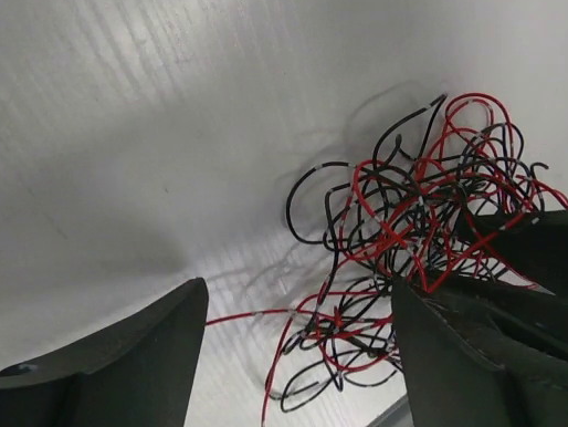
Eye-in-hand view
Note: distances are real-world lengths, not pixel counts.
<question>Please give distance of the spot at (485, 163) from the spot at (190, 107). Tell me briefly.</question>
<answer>12.7 cm</answer>
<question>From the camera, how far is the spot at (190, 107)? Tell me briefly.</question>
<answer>About 13.0 cm from the camera.</answer>
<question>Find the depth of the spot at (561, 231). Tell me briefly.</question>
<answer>Depth: 16.2 cm.</answer>
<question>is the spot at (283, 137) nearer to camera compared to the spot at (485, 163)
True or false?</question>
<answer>true</answer>
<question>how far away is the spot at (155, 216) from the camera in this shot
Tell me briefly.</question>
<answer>Somewhere near 13.7 cm.</answer>
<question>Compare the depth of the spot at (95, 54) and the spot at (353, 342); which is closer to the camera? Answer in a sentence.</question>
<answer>The spot at (95, 54) is the nearer one.</answer>
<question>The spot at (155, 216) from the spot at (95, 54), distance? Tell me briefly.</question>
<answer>Close to 4.8 cm.</answer>
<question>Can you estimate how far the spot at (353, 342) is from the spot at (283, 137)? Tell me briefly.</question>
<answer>roughly 11.1 cm</answer>
